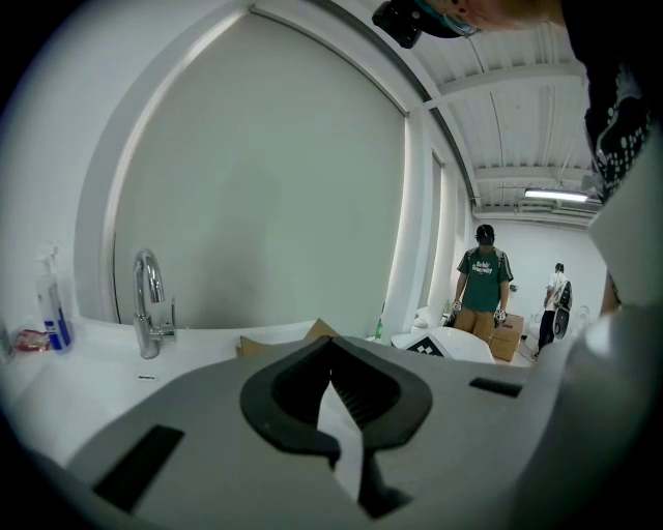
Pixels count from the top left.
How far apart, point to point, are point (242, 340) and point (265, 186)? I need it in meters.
approximately 0.539 m
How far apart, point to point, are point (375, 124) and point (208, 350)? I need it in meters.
approximately 1.428 m
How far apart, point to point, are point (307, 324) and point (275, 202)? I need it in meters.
approximately 0.484 m
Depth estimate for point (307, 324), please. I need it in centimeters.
approximately 52.2 cm
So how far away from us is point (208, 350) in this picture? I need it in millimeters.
approximately 309 mm
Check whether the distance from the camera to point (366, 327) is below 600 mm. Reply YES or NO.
NO
